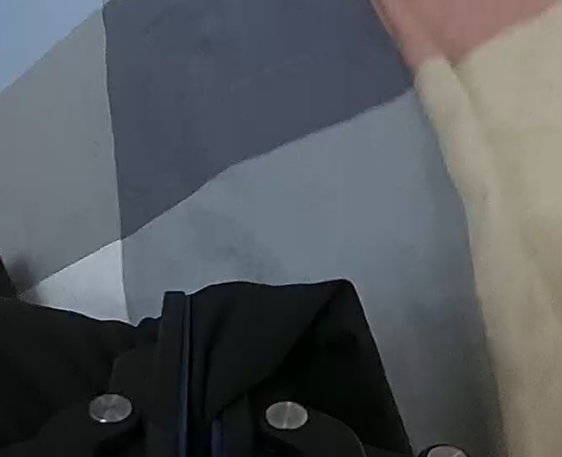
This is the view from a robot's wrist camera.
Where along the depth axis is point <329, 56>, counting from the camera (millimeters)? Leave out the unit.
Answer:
224
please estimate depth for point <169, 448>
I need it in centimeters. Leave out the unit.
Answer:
7.8
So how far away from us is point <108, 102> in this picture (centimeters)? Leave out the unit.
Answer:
28.3
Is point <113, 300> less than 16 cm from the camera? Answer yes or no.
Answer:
no
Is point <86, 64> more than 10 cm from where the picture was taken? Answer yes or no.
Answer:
yes
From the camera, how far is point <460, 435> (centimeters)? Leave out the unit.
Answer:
15.7
